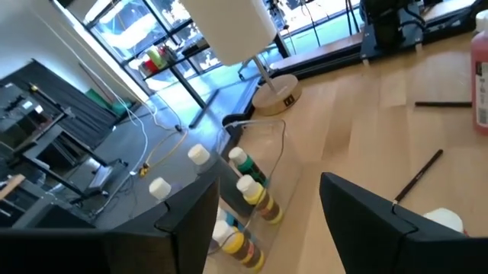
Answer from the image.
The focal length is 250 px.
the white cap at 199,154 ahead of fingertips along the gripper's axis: 252 mm
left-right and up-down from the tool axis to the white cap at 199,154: left by 83 mm, down by 96 mm
